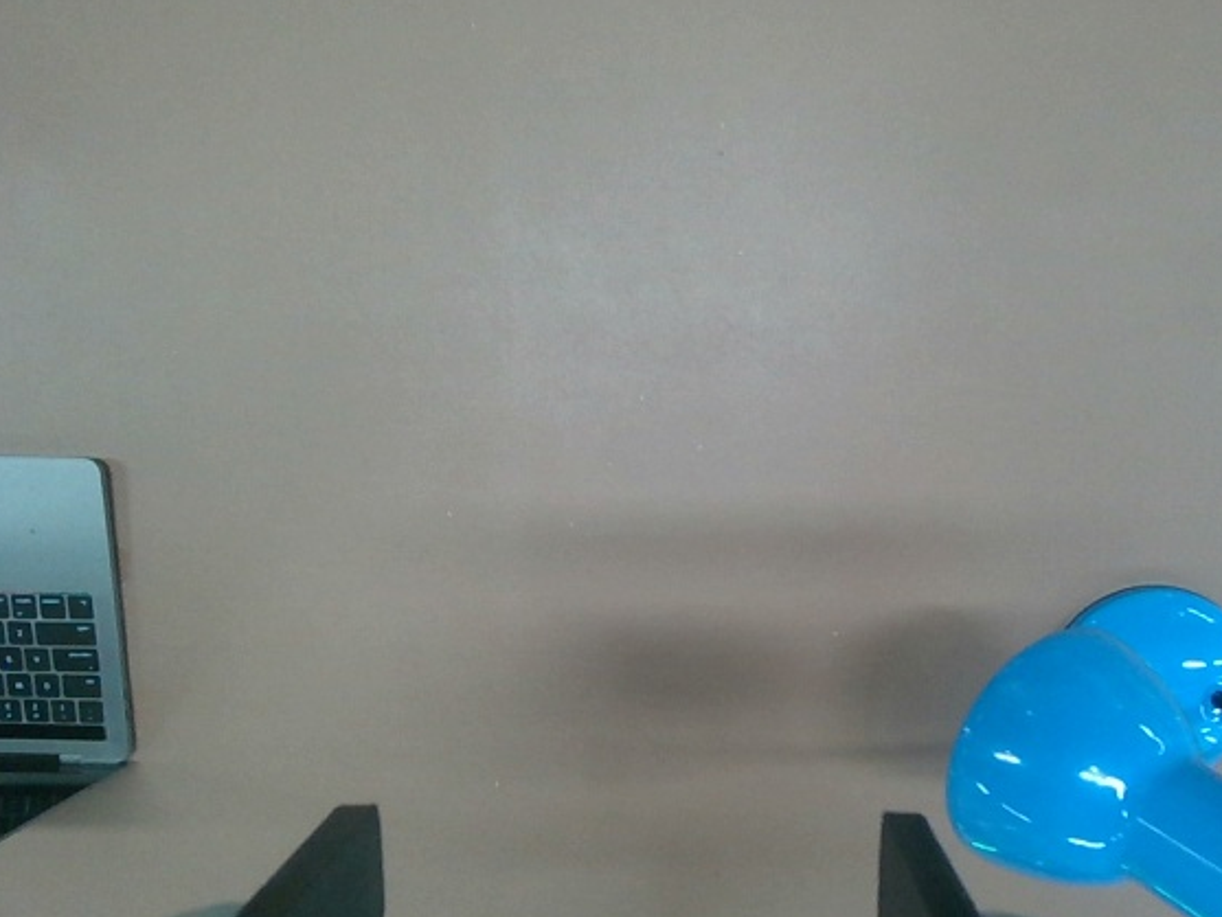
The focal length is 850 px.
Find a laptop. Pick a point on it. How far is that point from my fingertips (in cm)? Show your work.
Where the fingertips would meet: pixel (638, 830), depth ~ 16.4 cm
Laptop: pixel (58, 661), depth ~ 56.9 cm
Ahead = object depth - fingertip depth = 56.9 - 16.4 = 40.5 cm
Right of the fingertips ~ -42.0 cm
Down from the fingertips ~ 3.5 cm
Straight-line distance = sqrt(ahead**2 + right**2 + down**2) = sqrt(40.5**2 + (-42.0)**2 + 3.5**2) = 58.5 cm
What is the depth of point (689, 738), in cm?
58.2
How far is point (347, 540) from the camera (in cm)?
56.2
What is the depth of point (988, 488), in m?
0.554
